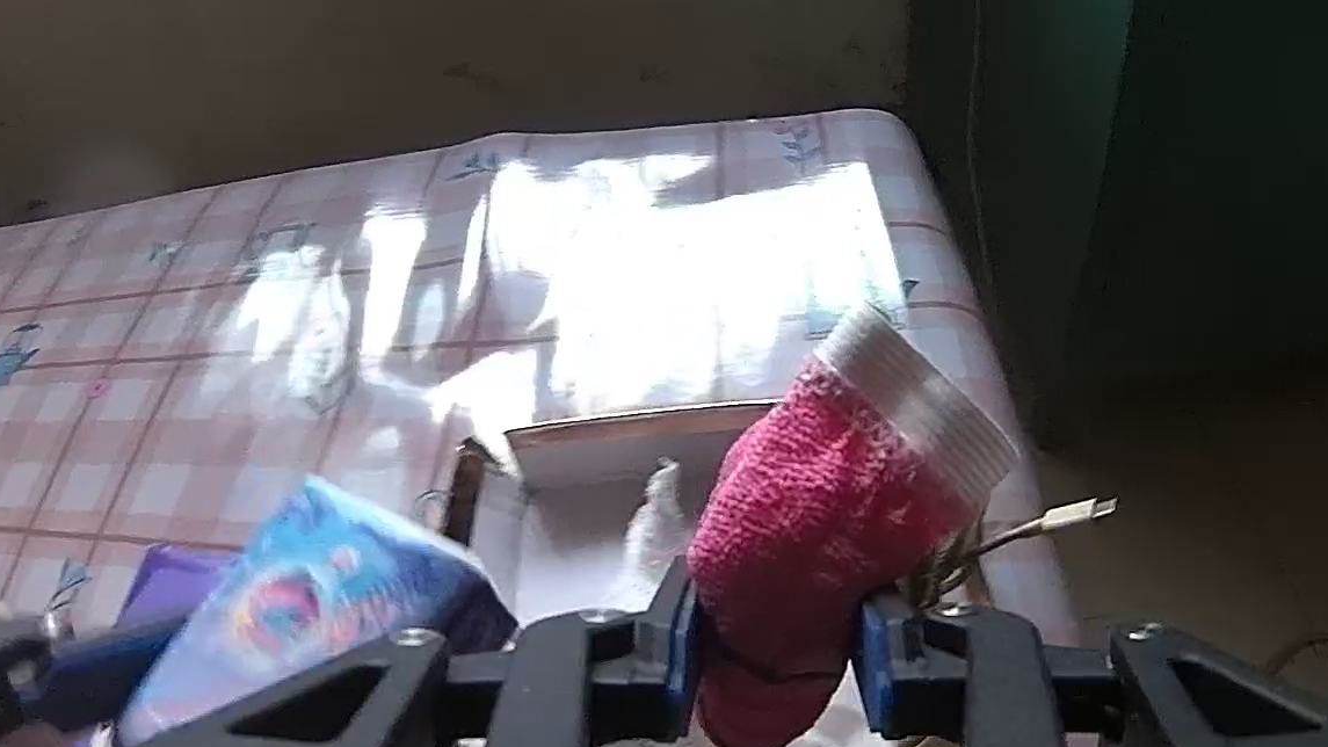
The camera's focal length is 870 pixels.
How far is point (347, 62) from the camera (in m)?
1.05
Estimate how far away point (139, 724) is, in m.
0.12
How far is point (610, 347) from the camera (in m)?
0.43
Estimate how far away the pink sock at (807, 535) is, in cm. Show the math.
Real span ≈ 2.8 cm
Edges: (723, 469), (873, 588)
Span in pixels = √((873 − 723)² + (588 − 469)²) = 191 px
Distance = focal length × real span / span in pixels = 870 × 2.8 / 191 = 12.8 cm
